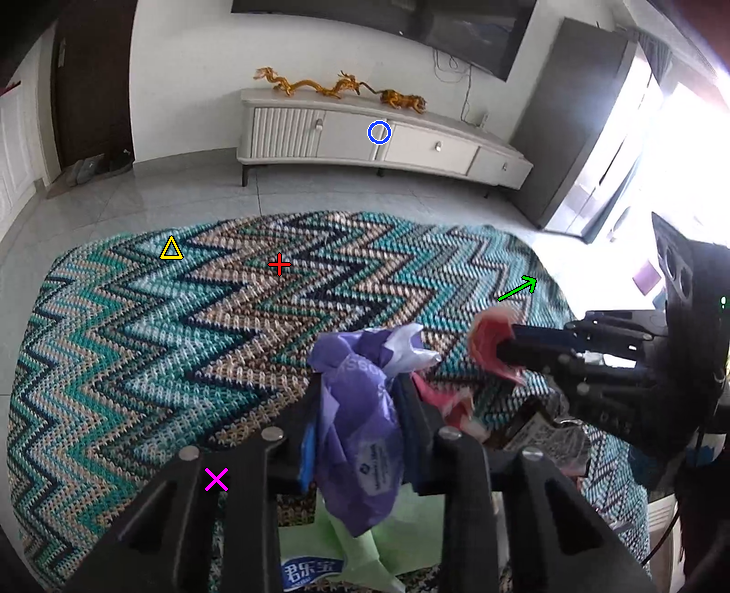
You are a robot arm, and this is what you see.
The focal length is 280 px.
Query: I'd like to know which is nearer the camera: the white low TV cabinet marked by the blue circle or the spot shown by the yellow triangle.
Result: The spot shown by the yellow triangle.
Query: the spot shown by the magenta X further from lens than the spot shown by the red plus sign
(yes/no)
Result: No.
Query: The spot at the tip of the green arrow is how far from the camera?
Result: 28.7 cm.
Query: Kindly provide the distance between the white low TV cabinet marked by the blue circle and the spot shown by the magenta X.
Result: 134.6 cm.
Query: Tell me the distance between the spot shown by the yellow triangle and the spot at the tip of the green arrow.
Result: 37.5 cm.
